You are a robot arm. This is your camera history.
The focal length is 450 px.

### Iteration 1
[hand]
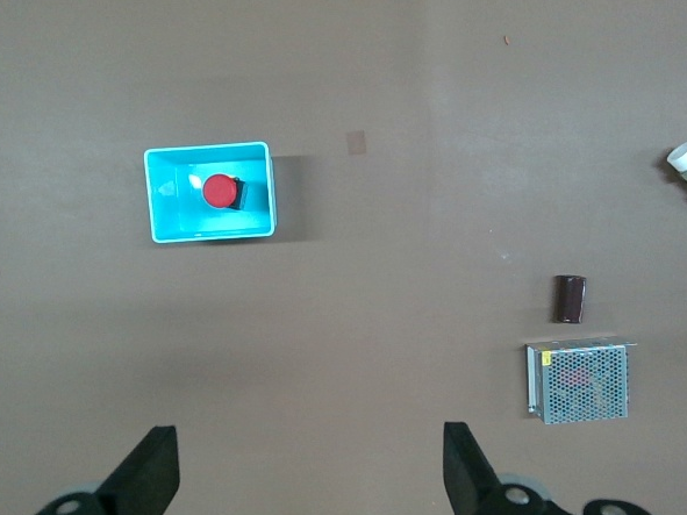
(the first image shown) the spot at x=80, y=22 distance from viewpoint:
56.9cm
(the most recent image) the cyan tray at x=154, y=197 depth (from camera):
52.6cm

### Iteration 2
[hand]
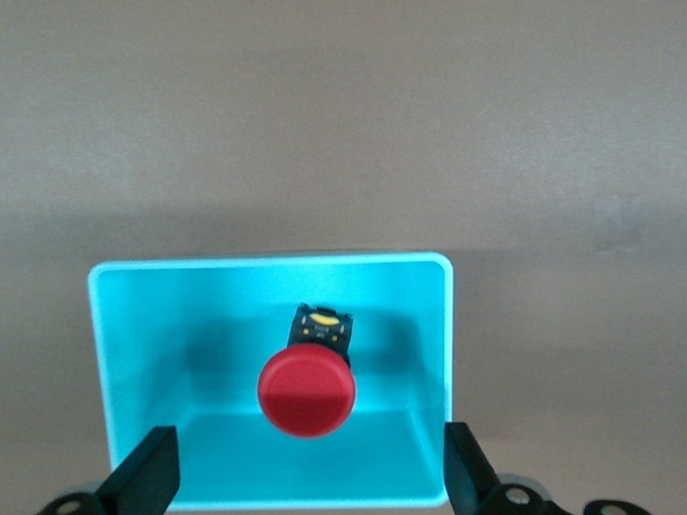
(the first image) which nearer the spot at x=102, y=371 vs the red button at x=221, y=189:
The red button at x=221, y=189
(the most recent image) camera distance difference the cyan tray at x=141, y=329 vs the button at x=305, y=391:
2.8cm
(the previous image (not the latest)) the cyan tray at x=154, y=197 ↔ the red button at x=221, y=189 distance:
8.4cm
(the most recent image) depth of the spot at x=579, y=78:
22.9cm
